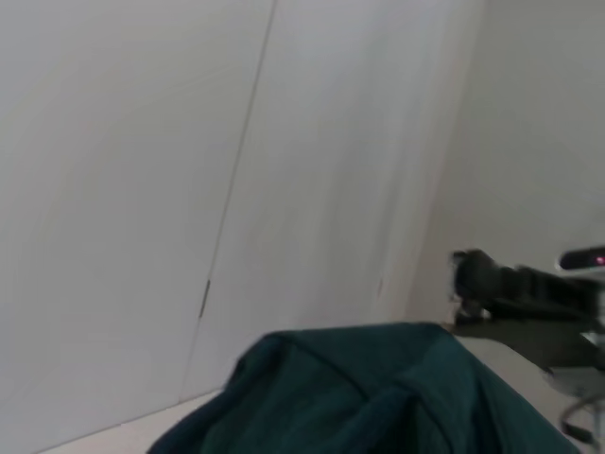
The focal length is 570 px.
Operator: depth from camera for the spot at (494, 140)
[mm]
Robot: 1666mm.
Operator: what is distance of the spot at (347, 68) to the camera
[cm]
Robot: 88.5cm.
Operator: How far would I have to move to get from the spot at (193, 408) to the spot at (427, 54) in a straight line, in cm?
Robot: 92.0cm.
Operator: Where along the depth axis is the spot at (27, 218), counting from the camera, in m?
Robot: 0.426m.
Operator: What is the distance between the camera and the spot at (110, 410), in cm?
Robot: 56.4cm.
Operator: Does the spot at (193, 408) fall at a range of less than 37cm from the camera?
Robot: No.
